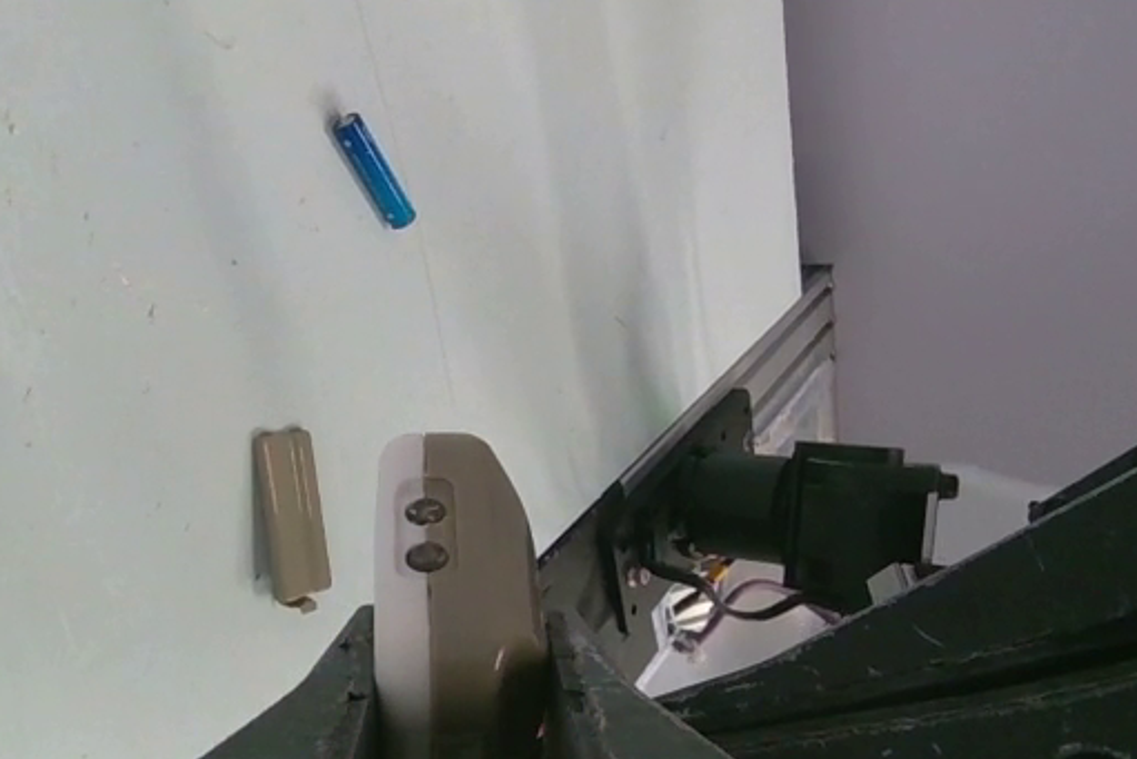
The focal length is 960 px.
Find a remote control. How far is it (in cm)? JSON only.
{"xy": [455, 526], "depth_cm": 12.1}
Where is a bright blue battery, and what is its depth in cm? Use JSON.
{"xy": [377, 168], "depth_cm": 33.5}
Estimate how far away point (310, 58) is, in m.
0.316
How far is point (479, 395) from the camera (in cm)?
41.2
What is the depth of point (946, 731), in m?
0.135
